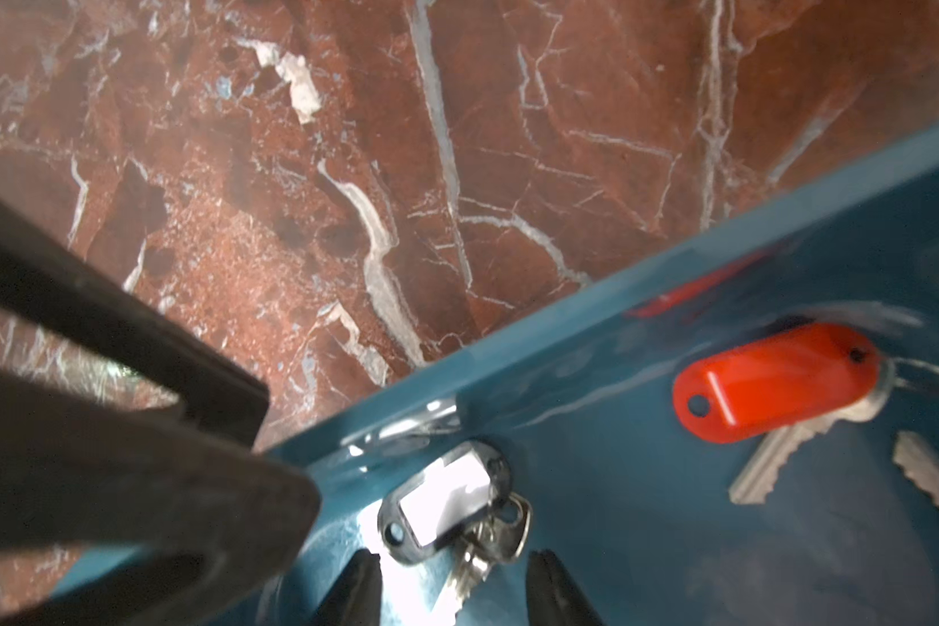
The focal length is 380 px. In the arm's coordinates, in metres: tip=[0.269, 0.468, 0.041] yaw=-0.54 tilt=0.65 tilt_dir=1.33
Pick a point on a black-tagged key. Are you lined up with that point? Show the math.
Black-tagged key: pixel (445, 504)
Where the gripper would land if lowered vertically: (470, 536)
Error right in the picture: about -0.007 m
Error up in the picture: about 0.008 m
Picture right, in the arm's axes = (cos(yaw), sin(yaw)) = (cos(-0.54), sin(-0.54)) = (0.858, -0.514)
Picture up, in the arm's axes = (-sin(yaw), cos(yaw)) = (0.514, 0.858)
Move = error right * picture right + error up * picture up = -0.007 * (0.858, -0.514) + 0.008 * (0.514, 0.858) = (-0.002, 0.010) m
New position = tip + move = (0.269, 0.468) + (-0.002, 0.010) = (0.267, 0.478) m
Distance to move = sqrt((-0.002)^2 + 0.010^2) = 0.010 m
Lined up (within 0.02 m)? 0.010 < 0.02, so yes
